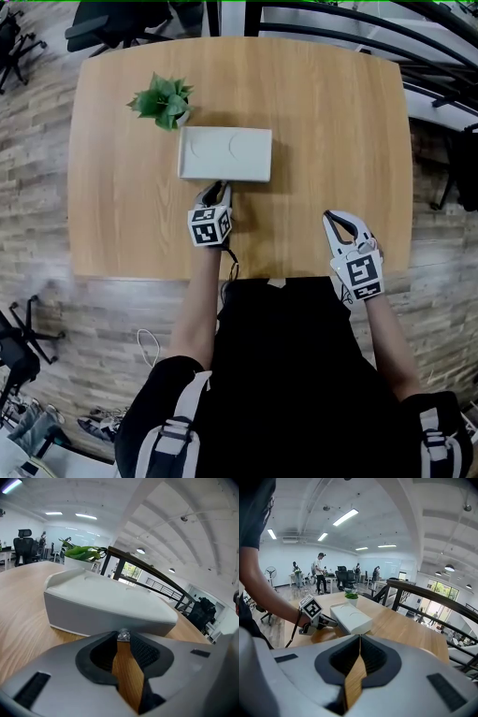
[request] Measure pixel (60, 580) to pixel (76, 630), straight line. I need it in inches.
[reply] 3 in
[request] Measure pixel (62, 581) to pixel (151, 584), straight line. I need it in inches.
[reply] 282 in
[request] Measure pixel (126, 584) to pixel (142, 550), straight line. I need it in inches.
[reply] 181 in
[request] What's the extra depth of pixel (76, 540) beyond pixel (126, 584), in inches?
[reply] 125 in
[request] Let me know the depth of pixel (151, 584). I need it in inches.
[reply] 251 in
